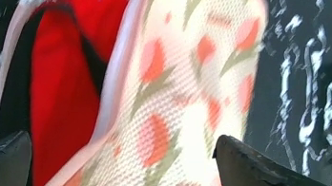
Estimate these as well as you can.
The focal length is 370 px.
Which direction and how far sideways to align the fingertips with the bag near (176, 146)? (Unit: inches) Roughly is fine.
Right 1 in.
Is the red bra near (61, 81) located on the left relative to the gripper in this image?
Yes.
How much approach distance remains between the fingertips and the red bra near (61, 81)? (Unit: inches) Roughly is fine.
2 in.
